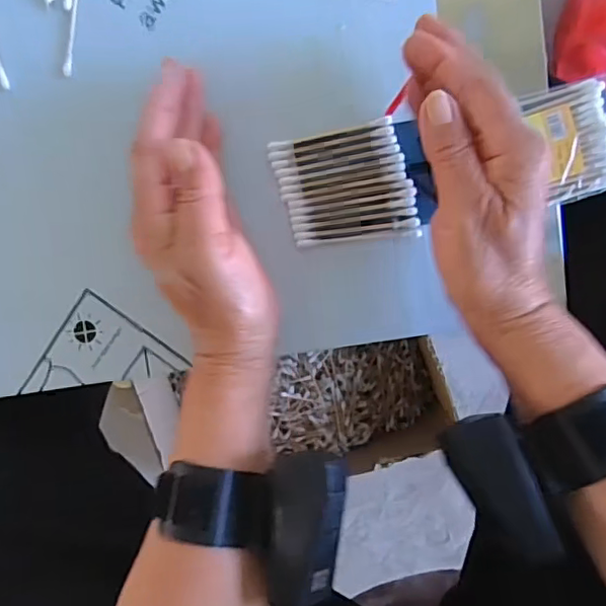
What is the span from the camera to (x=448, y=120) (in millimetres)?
270

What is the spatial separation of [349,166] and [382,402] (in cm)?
46.5

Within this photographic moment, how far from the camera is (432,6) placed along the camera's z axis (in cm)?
33.6

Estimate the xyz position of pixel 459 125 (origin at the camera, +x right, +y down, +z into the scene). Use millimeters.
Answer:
(70, -80, 269)

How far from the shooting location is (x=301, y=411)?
28.71 inches

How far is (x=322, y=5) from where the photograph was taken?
340 millimetres

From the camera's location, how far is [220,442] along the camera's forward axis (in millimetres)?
273

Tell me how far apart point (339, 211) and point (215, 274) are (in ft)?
0.365

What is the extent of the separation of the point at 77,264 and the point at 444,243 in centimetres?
22.1

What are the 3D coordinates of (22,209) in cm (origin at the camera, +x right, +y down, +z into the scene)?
(-17.0, -5.6, 35.2)

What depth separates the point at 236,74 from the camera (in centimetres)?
34.2

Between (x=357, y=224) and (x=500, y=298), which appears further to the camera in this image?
(x=357, y=224)

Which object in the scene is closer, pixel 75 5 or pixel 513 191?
pixel 513 191

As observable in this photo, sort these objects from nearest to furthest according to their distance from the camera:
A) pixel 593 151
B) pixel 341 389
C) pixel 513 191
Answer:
pixel 513 191
pixel 593 151
pixel 341 389

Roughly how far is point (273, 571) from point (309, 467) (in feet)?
0.171

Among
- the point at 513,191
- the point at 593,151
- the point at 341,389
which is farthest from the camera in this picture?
the point at 341,389

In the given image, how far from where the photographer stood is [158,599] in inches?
10.07

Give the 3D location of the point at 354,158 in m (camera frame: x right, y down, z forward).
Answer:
(0.030, -0.084, 0.346)

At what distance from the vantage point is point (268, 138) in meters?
0.344

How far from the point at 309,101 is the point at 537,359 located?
0.630 feet

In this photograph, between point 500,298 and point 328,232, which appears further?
point 328,232

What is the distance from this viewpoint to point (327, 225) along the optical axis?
35.1 cm

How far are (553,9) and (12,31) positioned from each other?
762 mm
